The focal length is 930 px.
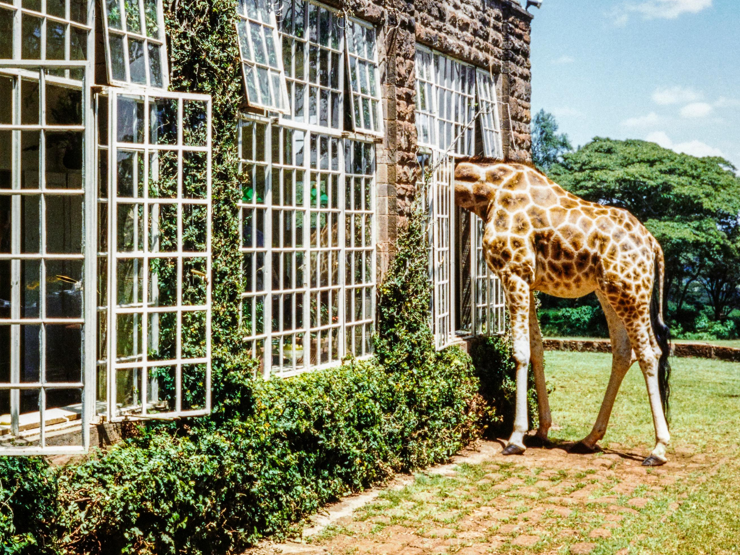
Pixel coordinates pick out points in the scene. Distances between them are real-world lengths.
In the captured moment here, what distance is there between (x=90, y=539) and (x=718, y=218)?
2793 cm

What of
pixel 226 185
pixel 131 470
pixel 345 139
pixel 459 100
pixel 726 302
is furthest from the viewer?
pixel 726 302

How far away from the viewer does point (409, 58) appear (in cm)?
1070

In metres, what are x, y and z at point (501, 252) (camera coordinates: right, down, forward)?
(1.48, -0.28, 10.55)

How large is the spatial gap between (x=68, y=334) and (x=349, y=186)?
3.70 metres

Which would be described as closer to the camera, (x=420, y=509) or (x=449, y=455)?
(x=420, y=509)

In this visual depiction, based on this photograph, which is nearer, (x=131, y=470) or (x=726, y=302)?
(x=131, y=470)

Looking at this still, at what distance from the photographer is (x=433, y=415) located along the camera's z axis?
396 inches

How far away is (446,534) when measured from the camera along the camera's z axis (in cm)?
758

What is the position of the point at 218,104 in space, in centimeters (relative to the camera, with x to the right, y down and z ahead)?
(-117, -134, 710)

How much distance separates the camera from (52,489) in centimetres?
534

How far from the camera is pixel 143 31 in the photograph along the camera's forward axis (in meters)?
6.65

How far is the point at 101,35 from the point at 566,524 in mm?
5325

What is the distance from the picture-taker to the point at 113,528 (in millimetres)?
5747

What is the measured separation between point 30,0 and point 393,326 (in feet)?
17.4

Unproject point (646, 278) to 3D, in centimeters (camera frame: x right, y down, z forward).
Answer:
(299, 0, 1031)

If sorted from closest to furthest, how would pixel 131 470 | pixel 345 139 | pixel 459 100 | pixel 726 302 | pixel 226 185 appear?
1. pixel 131 470
2. pixel 226 185
3. pixel 345 139
4. pixel 459 100
5. pixel 726 302

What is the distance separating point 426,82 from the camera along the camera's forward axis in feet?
37.6

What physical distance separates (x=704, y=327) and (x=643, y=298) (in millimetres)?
21180

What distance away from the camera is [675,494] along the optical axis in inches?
350

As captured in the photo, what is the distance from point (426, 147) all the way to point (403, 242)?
1.61 metres

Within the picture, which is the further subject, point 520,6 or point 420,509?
point 520,6

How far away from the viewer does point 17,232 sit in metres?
5.33
